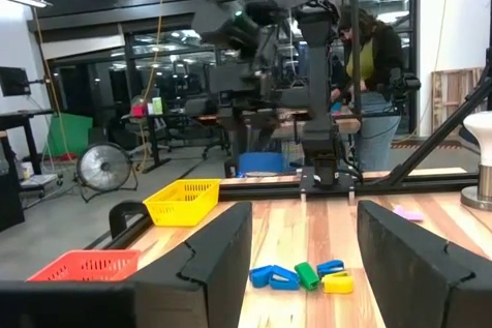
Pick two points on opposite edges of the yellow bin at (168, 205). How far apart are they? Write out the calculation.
True size: about 15.4 cm
Edge pixels: (144, 202), (217, 202)
Apparent size = 217 - 144 = 73 px
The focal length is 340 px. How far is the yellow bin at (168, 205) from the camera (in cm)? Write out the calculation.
Distance from the camera = focal length * true size / apparent size = 340 * 15.4 / 73 = 71.7 cm
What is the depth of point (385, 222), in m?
0.09
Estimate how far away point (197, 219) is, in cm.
66.7
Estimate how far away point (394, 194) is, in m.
0.74
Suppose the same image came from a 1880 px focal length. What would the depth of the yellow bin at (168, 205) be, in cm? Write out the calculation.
Distance from the camera = focal length * true size / apparent size = 1880 * 15.4 / 73 = 396.6 cm
